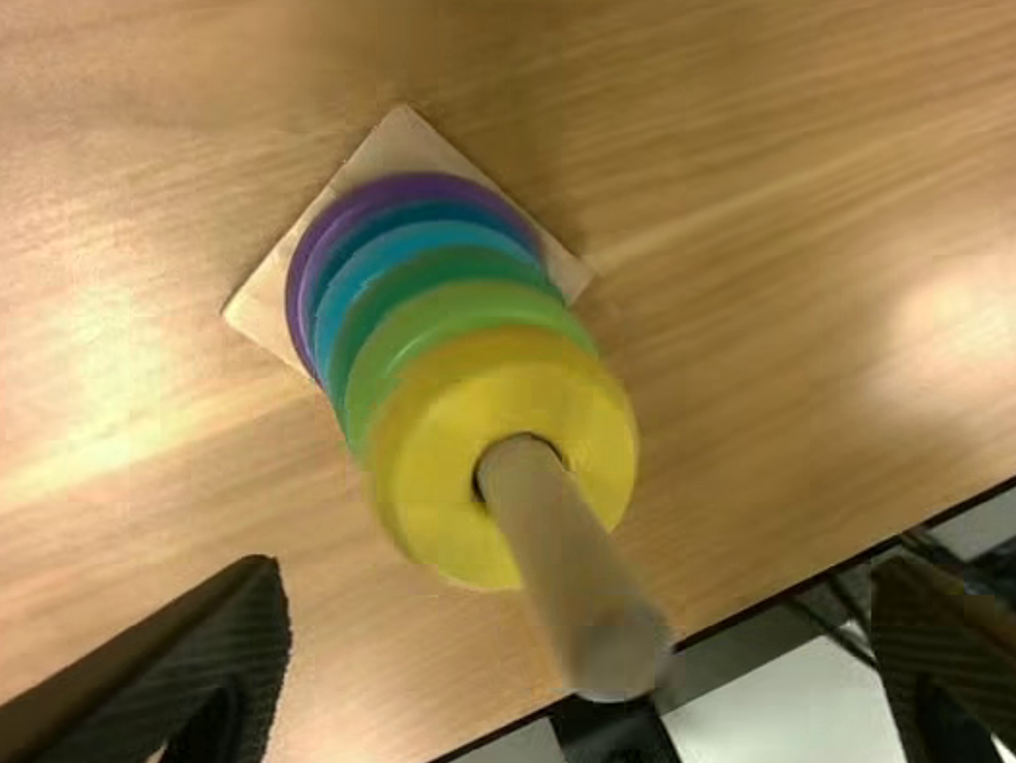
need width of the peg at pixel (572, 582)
roughly 1.4 centimetres

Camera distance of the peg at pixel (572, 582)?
Somewhere near 9.7 centimetres.

